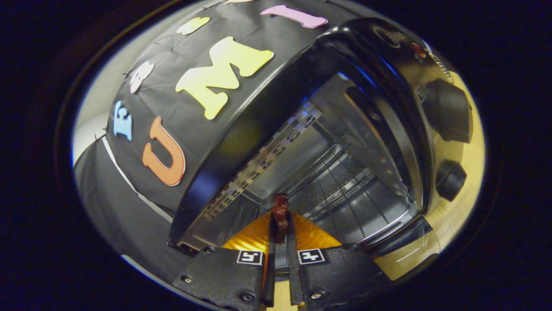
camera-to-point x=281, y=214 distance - 4.6in
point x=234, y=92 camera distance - 15.7in
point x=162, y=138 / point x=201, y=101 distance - 10.3in
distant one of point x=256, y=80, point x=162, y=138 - Point x=162, y=138
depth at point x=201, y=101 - 16.2in
